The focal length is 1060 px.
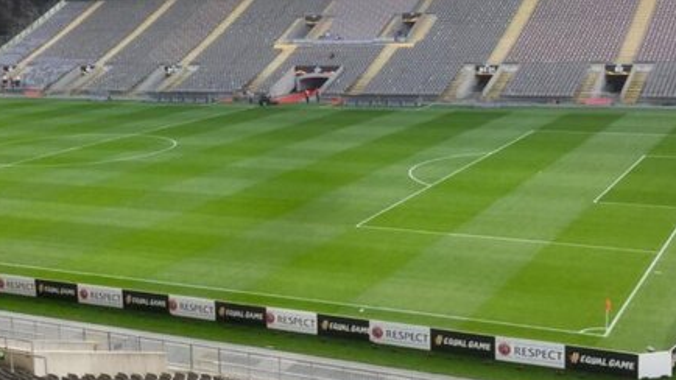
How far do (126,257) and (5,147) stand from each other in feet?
76.2

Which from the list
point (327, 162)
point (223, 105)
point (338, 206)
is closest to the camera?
point (338, 206)

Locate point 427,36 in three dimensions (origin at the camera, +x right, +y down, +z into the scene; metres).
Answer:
(5.87, -10.15, 70.86)

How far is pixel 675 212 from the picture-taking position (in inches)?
1401

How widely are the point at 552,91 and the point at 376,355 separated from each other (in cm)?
3948

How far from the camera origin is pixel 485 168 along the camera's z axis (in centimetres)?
4317

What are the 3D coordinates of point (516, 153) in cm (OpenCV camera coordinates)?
(759, -158, 4638)

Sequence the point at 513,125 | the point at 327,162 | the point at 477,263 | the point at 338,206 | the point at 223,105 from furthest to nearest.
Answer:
the point at 223,105, the point at 513,125, the point at 327,162, the point at 338,206, the point at 477,263

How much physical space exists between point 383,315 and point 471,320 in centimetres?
217

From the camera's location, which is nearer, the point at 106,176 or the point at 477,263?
the point at 477,263

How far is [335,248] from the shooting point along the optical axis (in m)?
32.8

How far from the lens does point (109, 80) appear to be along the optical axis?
75129 mm

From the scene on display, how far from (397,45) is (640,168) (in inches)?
1212

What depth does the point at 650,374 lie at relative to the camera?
23.3 metres

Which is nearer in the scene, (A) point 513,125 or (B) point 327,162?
(B) point 327,162

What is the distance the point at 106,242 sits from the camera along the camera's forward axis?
34.2m

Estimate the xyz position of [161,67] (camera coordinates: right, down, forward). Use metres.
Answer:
(-12.62, -8.75, 74.87)

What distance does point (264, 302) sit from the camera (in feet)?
92.8

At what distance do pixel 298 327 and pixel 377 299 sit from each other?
2762 mm

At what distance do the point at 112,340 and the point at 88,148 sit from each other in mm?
27195

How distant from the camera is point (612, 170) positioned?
42.3m

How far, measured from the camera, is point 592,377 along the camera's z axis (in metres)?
23.6

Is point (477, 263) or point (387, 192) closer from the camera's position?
point (477, 263)
